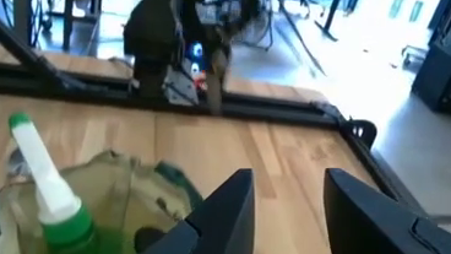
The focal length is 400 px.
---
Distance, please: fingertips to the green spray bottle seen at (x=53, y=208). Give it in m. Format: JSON {"value_m": 0.196}
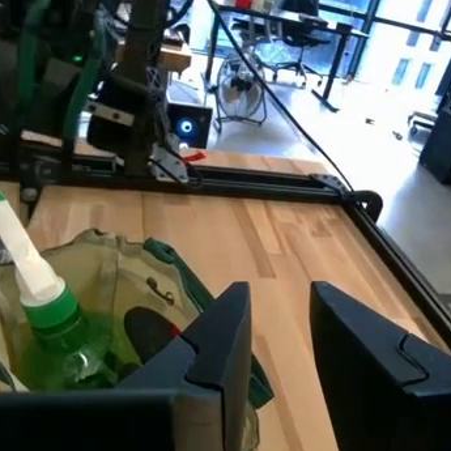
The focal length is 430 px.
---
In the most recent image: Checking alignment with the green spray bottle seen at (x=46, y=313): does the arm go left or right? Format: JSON {"value": "left"}
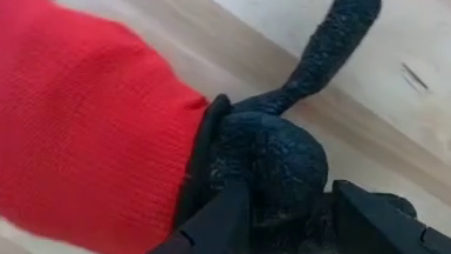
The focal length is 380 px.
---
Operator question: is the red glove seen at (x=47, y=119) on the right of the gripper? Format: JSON {"value": false}
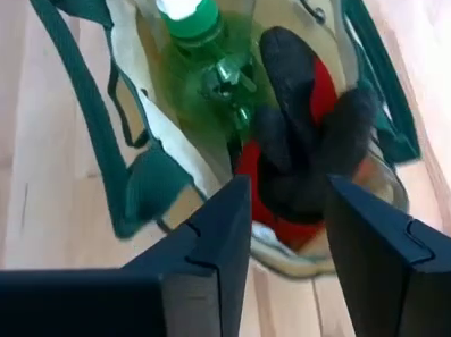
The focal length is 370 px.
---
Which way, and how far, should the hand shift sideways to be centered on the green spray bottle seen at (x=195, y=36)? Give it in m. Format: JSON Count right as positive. {"right_m": -0.046}
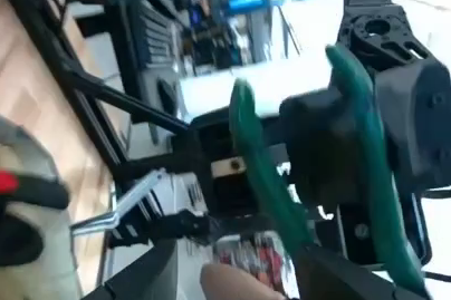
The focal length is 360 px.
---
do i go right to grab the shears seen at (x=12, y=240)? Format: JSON {"value": false}
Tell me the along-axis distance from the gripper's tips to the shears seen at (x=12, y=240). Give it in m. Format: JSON {"value_m": 0.079}
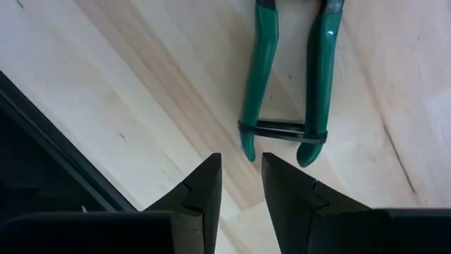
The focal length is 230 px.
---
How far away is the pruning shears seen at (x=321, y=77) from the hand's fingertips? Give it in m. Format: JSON {"value_m": 0.062}
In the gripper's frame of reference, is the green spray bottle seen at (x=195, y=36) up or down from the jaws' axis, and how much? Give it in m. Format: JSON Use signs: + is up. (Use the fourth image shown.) {"up_m": 0.033}
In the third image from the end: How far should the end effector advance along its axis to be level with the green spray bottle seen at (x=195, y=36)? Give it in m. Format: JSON {"value_m": 0.116}
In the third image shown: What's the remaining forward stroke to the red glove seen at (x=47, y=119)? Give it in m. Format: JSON {"value_m": 0.006}
